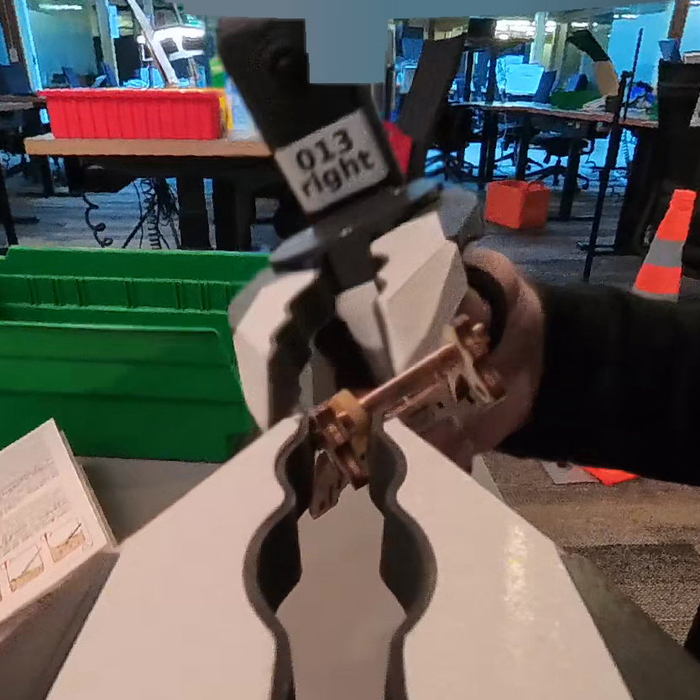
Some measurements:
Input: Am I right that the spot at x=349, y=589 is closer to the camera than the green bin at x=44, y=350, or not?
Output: yes
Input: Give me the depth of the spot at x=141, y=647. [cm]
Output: about 7 centimeters
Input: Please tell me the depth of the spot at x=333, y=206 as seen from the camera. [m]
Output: about 0.31 meters
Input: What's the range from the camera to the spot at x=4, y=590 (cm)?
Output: about 31 centimeters
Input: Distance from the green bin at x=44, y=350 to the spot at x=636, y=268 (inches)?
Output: about 160 inches
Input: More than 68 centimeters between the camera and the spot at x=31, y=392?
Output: no
